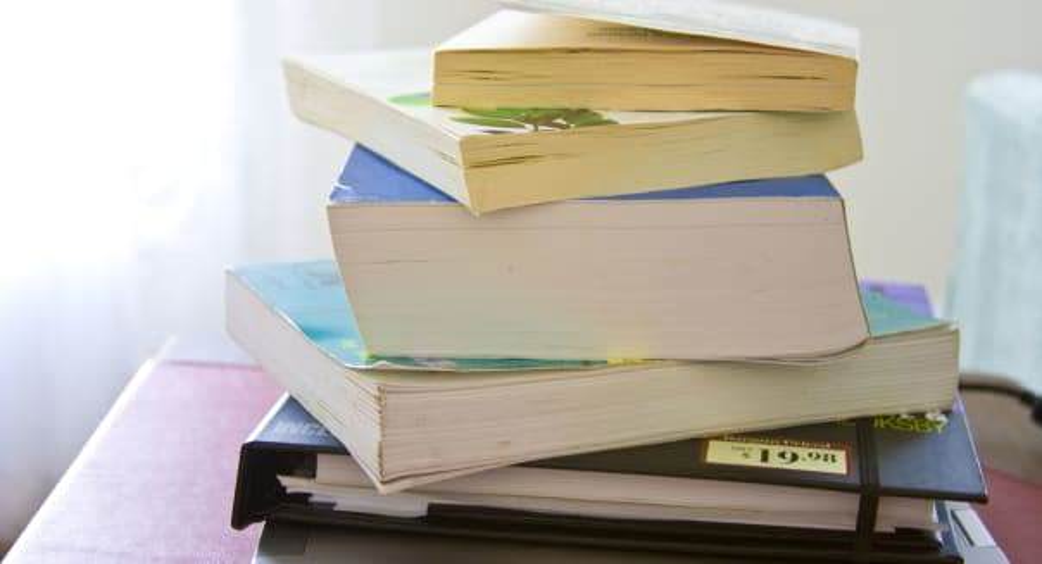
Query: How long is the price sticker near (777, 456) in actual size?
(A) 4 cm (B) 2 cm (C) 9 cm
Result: (A) 4 cm
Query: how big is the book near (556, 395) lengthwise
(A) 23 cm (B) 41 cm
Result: (A) 23 cm
